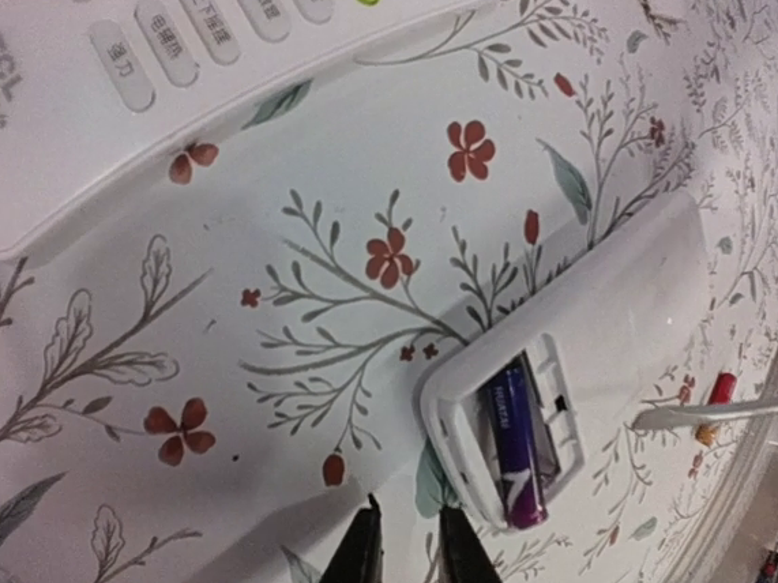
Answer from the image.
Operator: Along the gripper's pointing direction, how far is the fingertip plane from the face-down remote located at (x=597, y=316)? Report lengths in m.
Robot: 0.042m.
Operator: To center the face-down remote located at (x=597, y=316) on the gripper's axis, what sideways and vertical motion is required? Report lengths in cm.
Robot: Right by 5.0cm, up by 3.0cm.
